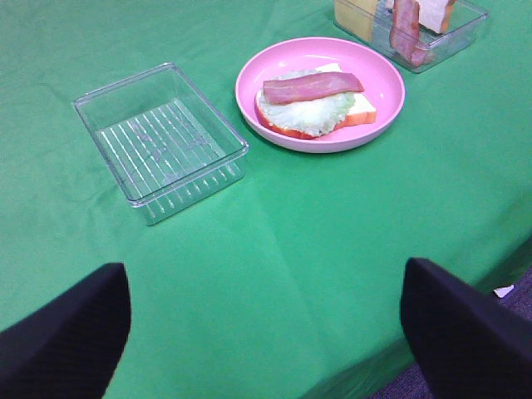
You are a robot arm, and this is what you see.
What's the real length of the bacon strip at pixel column 312, row 86, longest dimension? Answer in a sentence.
The estimate for the length of the bacon strip at pixel column 312, row 86 is 12.4 cm.
I want to know how far the plate is from the camera. Answer in a sentence.
Along the camera's viewing axis, the plate is 58.3 cm out.
how far away is the bacon strip at pixel column 312, row 86 from the camera in this shot
Answer in a sentence.
From the lens, the bacon strip at pixel column 312, row 86 is about 51.6 cm away.
